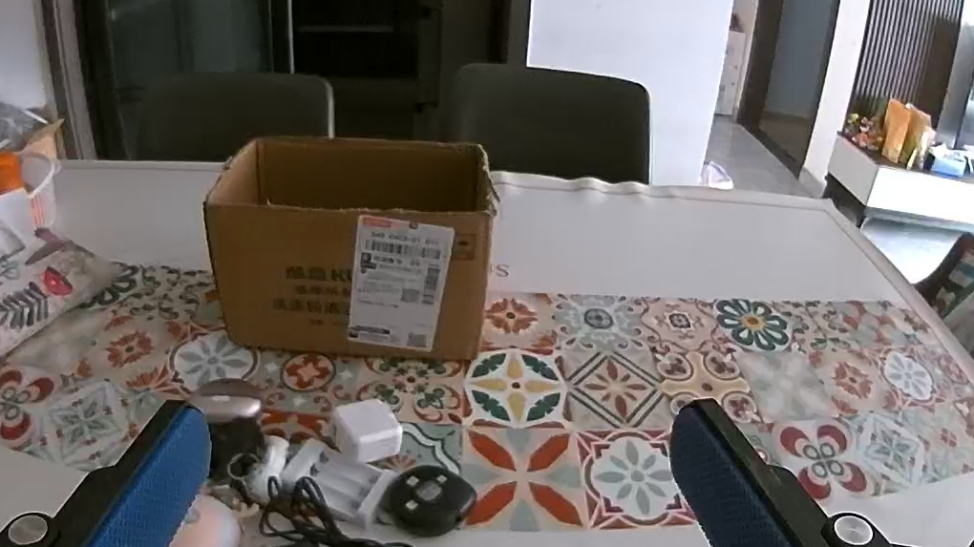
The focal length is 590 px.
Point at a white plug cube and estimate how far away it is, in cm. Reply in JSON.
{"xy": [366, 431], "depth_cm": 40.9}
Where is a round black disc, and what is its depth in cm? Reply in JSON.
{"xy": [425, 496], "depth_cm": 37.2}
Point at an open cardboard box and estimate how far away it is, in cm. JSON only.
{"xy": [355, 261], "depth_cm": 46.6}
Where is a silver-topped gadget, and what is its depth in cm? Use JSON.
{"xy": [231, 401], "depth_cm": 43.6}
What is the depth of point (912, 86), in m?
2.205
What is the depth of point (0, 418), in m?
0.414
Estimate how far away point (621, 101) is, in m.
1.003
